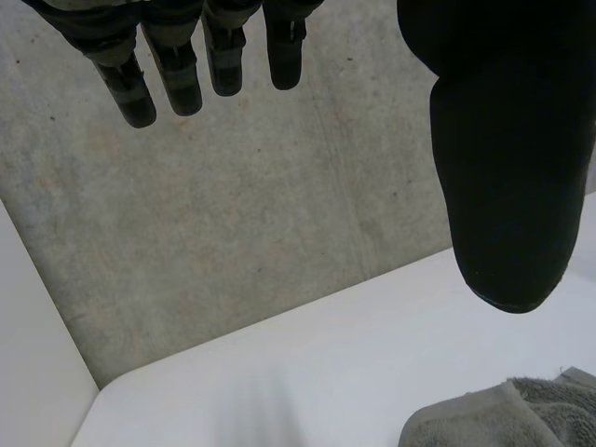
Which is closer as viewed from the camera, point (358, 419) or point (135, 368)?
point (358, 419)

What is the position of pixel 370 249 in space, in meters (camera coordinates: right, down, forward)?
(0.147, 0.046, 0.754)

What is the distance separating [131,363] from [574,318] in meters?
0.726

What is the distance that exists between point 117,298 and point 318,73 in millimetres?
556

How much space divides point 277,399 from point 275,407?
0.013 m

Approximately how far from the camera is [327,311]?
685 mm

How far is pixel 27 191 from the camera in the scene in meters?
0.610

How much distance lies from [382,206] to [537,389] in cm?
44.4

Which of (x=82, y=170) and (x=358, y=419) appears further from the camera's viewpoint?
(x=82, y=170)

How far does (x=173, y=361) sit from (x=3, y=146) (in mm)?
464

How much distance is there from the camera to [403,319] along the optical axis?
57.8 cm

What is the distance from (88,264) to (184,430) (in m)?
0.349

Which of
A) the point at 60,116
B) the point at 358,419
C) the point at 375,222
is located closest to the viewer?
the point at 358,419

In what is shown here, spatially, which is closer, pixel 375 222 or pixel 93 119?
pixel 93 119

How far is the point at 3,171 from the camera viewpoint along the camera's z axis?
1.960 ft

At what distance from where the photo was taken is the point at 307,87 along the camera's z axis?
66.9 centimetres

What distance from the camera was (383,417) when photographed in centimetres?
40.2

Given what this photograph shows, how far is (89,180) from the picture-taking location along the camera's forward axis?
0.625 meters

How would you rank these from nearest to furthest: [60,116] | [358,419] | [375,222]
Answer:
[358,419], [60,116], [375,222]

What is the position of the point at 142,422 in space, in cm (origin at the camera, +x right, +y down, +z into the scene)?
(-22.7, 28.5, 52.8)

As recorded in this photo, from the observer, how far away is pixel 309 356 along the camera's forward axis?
0.560 m

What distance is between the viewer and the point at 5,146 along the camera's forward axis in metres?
0.591

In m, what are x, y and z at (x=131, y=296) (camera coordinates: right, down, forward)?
(-0.310, 0.130, 0.675)
